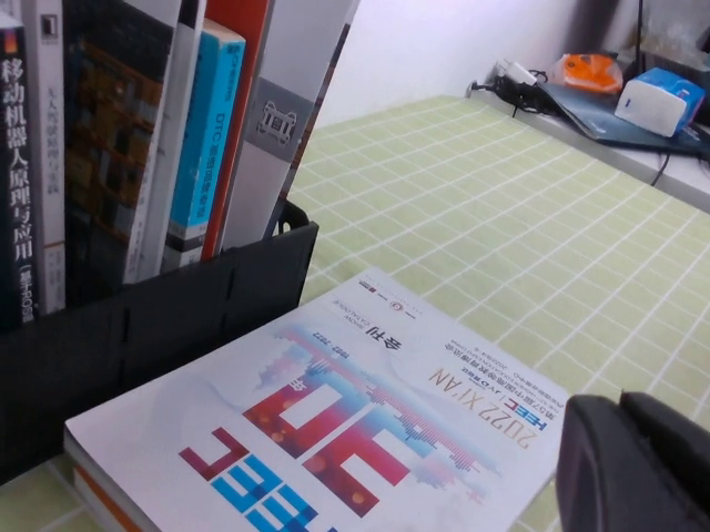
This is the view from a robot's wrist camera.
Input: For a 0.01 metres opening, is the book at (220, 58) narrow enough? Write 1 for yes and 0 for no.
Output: 0
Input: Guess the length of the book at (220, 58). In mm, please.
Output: 144 millimetres end to end.
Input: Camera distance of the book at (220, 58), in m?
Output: Estimated at 0.351 metres.
